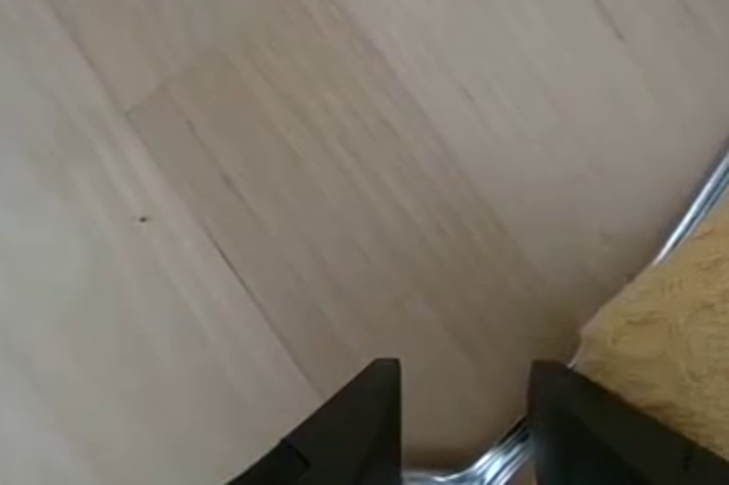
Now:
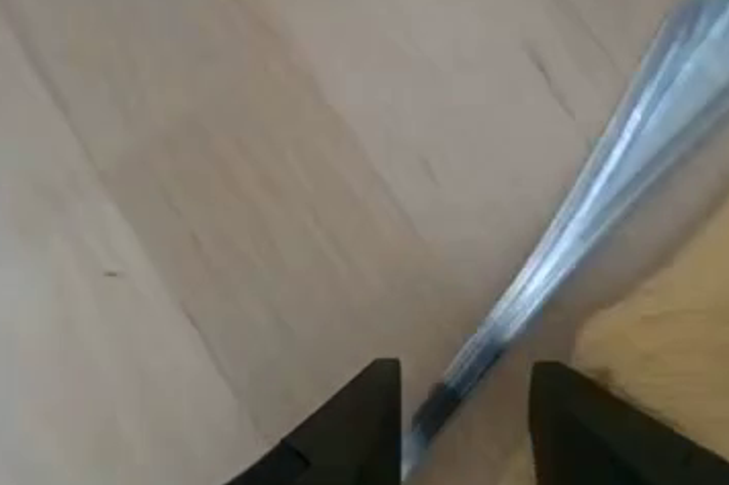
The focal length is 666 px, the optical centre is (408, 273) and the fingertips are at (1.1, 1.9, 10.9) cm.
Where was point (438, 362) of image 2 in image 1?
[493, 311]
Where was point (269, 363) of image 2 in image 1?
[313, 307]
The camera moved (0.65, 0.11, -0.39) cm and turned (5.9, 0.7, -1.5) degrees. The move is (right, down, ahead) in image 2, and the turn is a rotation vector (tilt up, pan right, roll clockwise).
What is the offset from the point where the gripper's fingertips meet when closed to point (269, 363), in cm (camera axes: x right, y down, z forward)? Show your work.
Same point in image 1: (313, 307)
Lens distortion: small
With the camera's turn undone = (313, 307) rotated by (-5.9, -0.7, 1.5) degrees = (302, 374)
Shift in x = 302 − 269 = 33 px
Pixels from centre = 302 − 408 = -106 px
Depth = (focal length × move right − pixels from centre × move ahead) ÷ shift = (666 × 0.65 − (-106) × (-0.39)) ÷ 33 = (432.9 − 41.34) ÷ 33 = 391.56 ÷ 33 = 11.9 cm
Right of the camera = (x − centre x) × depth ÷ focal length = (269 − 408) × 11.9 ÷ 666 = -2.5 cm
Down from the camera = (y − centre y) × depth ÷ focal length = (363 − 273) × 11.9 ÷ 666 = 1.6 cm
Offset = (right, down, depth) − fingertips = (-2.5, 1.6, 11.9) − (1.1, 1.9, 10.9) = (-3.6, -0.3, 1.0) cm
Between the fingers? maybe
